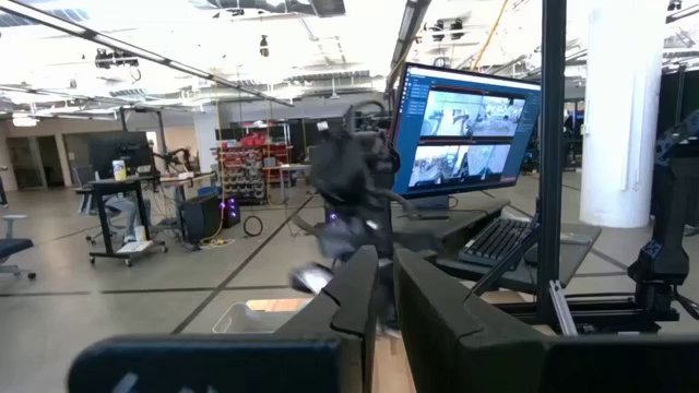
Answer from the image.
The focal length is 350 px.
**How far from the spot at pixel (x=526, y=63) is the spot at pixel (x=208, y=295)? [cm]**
The distance is about 416.5 cm.

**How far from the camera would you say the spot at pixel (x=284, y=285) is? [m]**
The spot at pixel (x=284, y=285) sits about 2.620 m away.

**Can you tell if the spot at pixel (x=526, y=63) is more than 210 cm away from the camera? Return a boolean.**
True

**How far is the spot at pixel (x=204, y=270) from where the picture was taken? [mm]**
Its depth is about 2937 mm.

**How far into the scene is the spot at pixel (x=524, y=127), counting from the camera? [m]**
Looks like 1.079 m.

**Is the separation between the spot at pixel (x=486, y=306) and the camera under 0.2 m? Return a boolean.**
True

